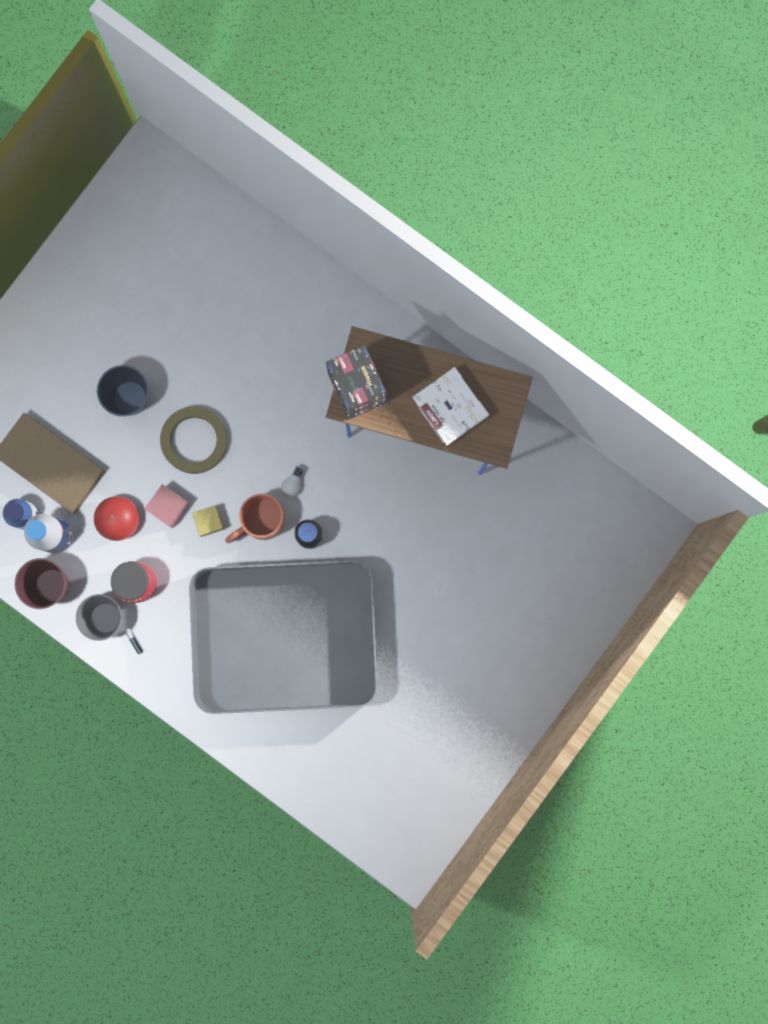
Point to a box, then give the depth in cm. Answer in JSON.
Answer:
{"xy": [49, 463], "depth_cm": 298.3}

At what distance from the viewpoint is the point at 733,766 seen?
142.44 inches

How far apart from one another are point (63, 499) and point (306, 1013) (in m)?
1.222

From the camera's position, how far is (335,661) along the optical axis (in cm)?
299.7

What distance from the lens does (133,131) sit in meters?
3.058

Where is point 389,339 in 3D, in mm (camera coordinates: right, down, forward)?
(8, -256, 2727)

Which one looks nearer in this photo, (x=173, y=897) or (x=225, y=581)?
(x=225, y=581)

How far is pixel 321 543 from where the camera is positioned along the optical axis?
3.013 m

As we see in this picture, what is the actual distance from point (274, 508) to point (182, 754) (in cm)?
80.2

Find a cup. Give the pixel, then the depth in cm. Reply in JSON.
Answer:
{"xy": [98, 617], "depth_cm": 299.9}

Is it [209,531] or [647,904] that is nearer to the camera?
[209,531]

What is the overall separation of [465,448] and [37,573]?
0.758m

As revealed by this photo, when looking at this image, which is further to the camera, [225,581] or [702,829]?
[702,829]

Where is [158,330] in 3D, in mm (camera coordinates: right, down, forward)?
(-372, -300, 3036)

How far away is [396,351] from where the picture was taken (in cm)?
272.6

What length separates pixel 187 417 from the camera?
9.864 feet

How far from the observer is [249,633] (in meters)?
2.999

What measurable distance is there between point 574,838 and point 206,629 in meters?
1.005

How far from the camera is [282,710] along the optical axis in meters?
2.915
